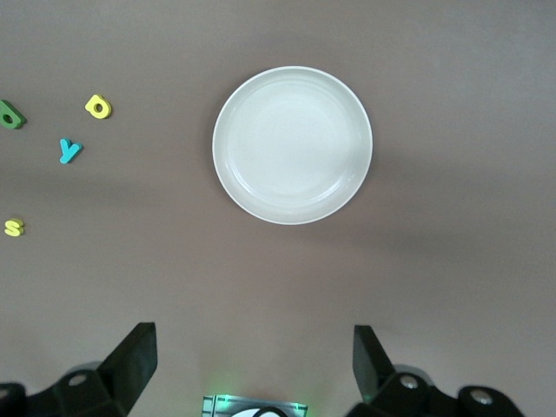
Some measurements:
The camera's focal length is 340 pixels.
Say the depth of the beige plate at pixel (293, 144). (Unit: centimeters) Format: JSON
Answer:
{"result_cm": 43.4}
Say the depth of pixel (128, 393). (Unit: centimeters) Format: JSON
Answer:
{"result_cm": 12.3}
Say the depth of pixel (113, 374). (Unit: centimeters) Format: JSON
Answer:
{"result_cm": 11.3}
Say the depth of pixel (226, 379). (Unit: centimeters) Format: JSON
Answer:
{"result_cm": 60.1}
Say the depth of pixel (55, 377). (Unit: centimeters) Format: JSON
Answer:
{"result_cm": 59.5}
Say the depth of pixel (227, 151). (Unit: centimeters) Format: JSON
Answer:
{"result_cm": 42.9}
